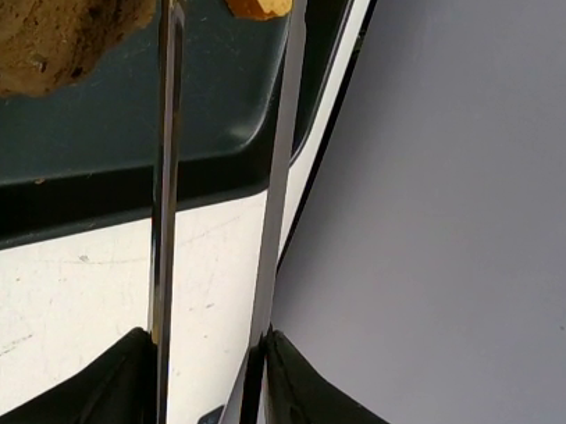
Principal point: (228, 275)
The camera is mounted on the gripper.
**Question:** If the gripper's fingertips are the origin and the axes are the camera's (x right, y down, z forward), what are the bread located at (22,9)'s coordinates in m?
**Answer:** (-0.044, -0.082, -0.016)

